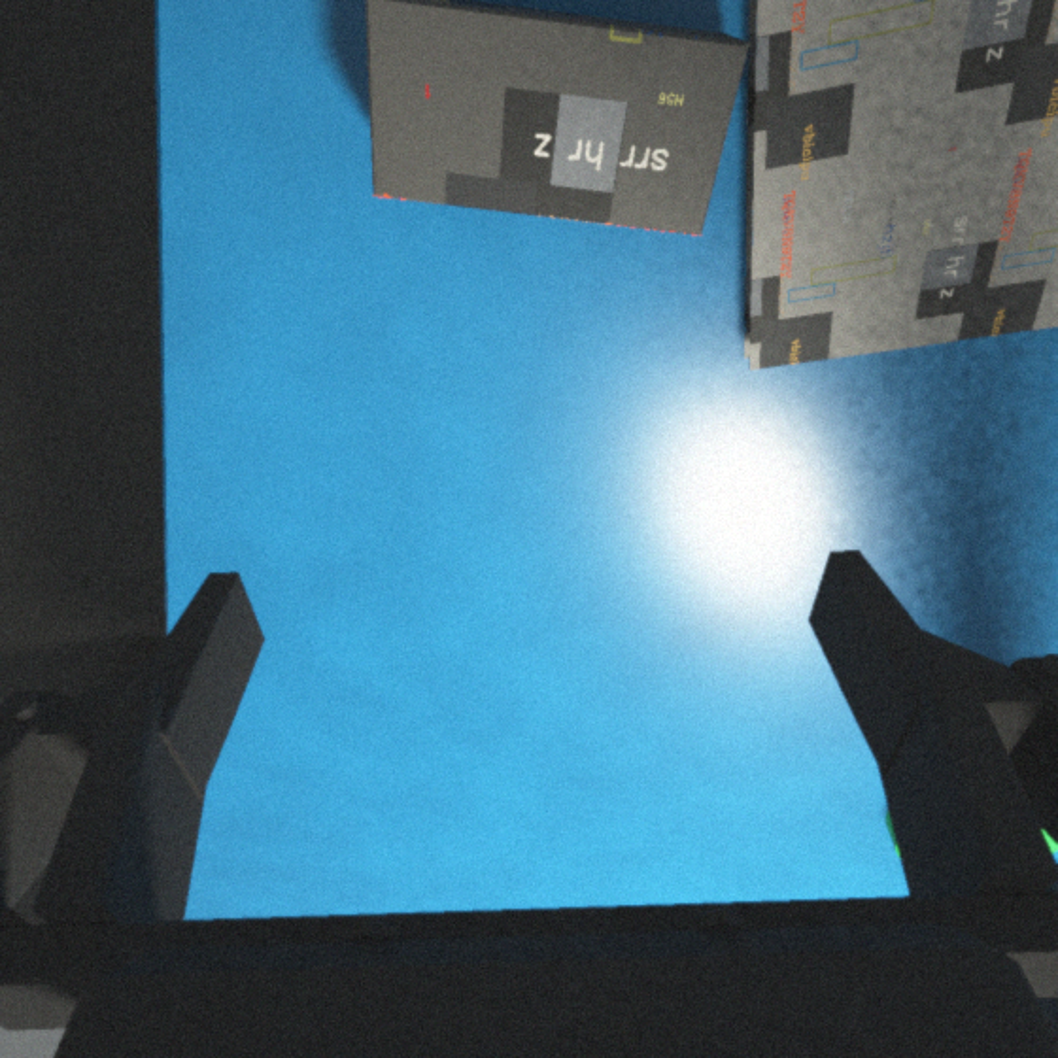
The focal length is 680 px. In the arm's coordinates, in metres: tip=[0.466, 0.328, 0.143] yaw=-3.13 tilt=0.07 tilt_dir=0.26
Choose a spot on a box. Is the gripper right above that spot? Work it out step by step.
Box: at (548, 112)
Going straight down, the gripper lands at: (549, 321)
Error right in the image ≈ 0.002 m
Error up in the image ≈ 0.063 m
Image right, in the arm's axes = (cos(yaw), sin(yaw)) = (cos(-3.13), sin(-3.13)) = (-1.000, -0.012)
Image up, in the arm's axes = (-sin(yaw), cos(yaw)) = (0.012, -1.000)
Move = error right · image right + error up · image up = 0.002 · (-1.000, -0.012) + 0.063 · (0.012, -1.000) = (-0.001, -0.063) m
Goal = tip + move = (0.466, 0.328) + (-0.001, -0.063) = (0.465, 0.265) m
Length of the move = √((-0.001)² + (-0.063)²) = 0.063 m
Lined up (within 0.02 m)? 0.063 ≥ 0.02, so no
